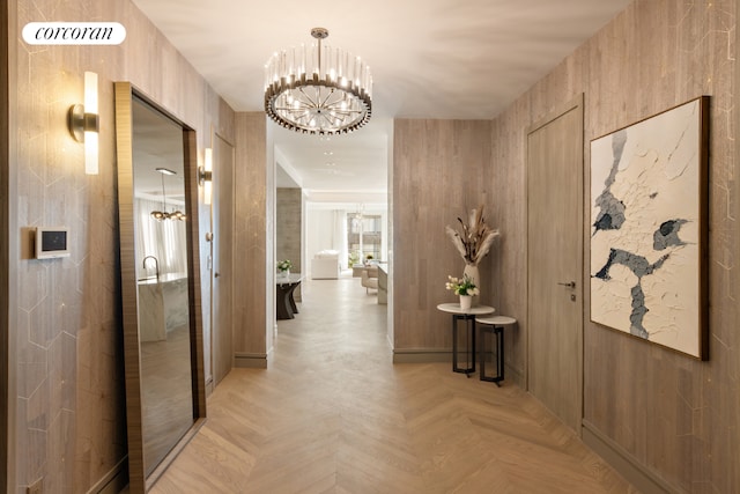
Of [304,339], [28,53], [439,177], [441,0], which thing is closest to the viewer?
[28,53]

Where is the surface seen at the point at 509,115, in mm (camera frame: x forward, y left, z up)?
(4320, -1435, 1358)

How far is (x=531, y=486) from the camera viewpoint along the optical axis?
2385 millimetres

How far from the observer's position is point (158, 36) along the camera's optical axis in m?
2.76

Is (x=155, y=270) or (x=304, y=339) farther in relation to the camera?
(x=304, y=339)

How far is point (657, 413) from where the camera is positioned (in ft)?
7.36

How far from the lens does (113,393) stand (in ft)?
7.48

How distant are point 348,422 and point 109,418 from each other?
1.61m

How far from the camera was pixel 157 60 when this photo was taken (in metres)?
2.75

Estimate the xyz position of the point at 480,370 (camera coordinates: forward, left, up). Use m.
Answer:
(4.18, -1.10, -1.23)

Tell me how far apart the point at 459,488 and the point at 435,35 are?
2.83 meters

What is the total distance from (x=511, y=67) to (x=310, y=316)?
5.28 metres

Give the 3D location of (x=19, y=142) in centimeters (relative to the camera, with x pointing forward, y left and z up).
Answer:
(158, 132, 39)

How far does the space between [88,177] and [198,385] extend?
1.78 metres

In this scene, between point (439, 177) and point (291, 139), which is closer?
point (439, 177)

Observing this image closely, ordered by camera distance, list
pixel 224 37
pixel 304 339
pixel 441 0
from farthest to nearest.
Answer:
pixel 304 339 → pixel 224 37 → pixel 441 0

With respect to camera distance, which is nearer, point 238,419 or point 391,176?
point 238,419

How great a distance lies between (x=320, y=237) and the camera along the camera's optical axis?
16.0m

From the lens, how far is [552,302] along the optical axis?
3.44m

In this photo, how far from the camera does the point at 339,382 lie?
13.3ft

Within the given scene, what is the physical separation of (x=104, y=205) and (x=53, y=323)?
0.68 meters

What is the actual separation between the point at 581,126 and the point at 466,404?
2373 millimetres

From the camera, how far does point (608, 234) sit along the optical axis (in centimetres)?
263
